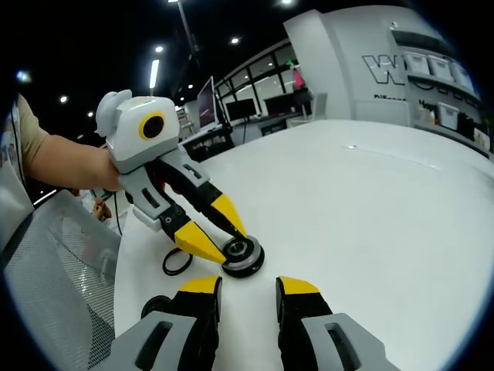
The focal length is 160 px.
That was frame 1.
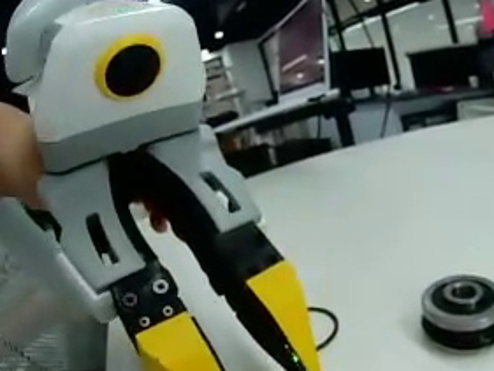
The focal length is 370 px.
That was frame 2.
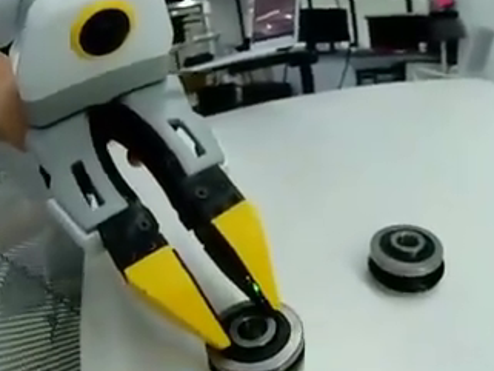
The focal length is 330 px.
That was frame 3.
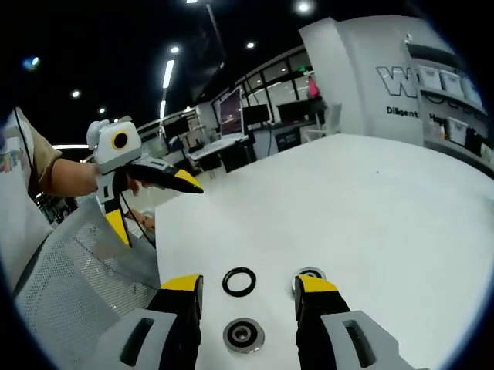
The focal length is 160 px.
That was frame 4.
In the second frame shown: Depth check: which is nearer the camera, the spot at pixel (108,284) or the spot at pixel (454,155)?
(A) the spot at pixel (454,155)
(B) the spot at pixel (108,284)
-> (B)
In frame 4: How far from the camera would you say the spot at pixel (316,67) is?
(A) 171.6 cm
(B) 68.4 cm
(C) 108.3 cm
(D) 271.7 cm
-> (A)
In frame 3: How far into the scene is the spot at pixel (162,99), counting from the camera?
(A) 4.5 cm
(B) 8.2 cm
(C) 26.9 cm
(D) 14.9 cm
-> (D)
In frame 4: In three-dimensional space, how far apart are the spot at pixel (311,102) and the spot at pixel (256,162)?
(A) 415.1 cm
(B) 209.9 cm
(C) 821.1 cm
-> (B)
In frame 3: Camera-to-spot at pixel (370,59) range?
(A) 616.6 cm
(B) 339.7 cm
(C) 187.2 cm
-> (C)
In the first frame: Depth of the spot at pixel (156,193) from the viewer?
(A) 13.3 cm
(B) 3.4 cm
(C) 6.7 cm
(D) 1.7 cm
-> (A)
